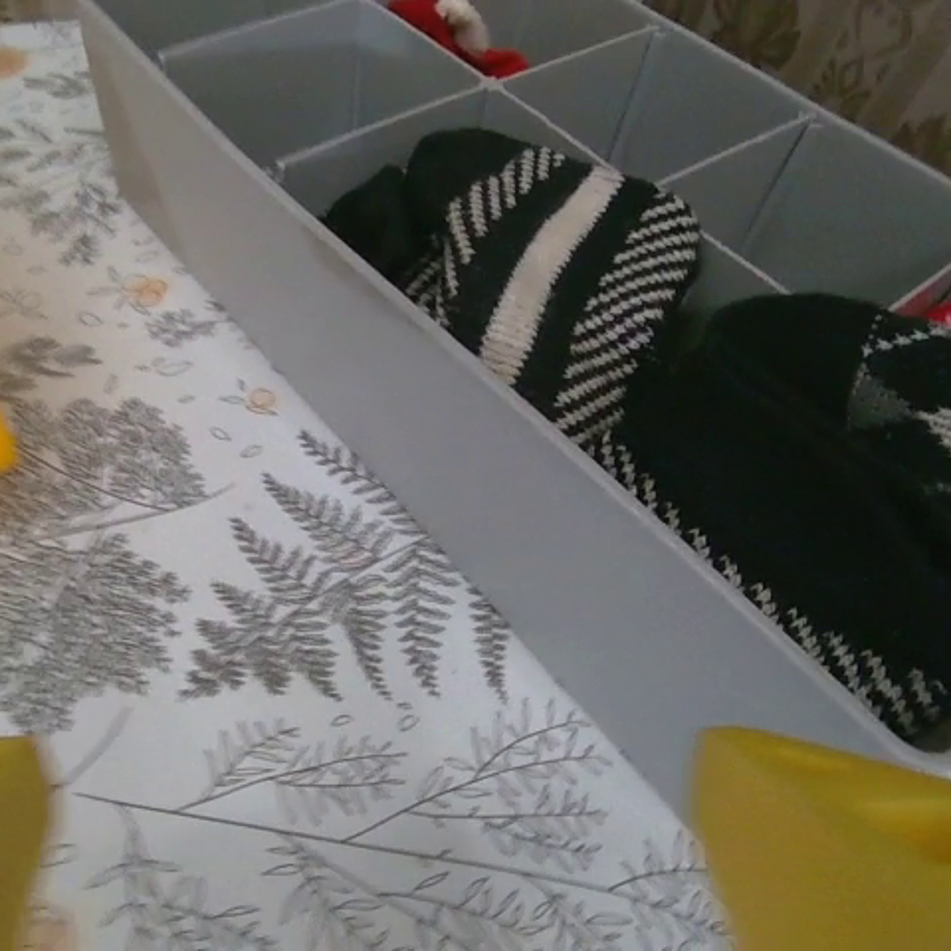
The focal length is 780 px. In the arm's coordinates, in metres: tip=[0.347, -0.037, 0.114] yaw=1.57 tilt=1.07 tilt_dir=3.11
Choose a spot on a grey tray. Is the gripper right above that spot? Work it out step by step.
Grey tray: pixel (377, 397)
Spot straight below the gripper: (346, 893)
Error right in the picture ~ 0.007 m
Error up in the picture ~ 0.110 m
Picture right, in the arm's axes = (cos(yaw), sin(yaw)) = (cos(1.57), sin(1.57)) = (0.001, 1.000)
Picture up, in the arm's axes = (-sin(yaw), cos(yaw)) = (-1.000, 0.001)
Move = error right * picture right + error up * picture up = 0.007 * (0.001, 1.000) + 0.110 * (-1.000, 0.001) = (-0.110, 0.007) m
Target = tip + move = (0.347, -0.037) + (-0.110, 0.007) = (0.237, -0.030) m
Length of the move = sqrt((-0.110)**2 + 0.007**2) = 0.110 m
Lined up (within 0.02 m)? 0.110 >= 0.02, so no
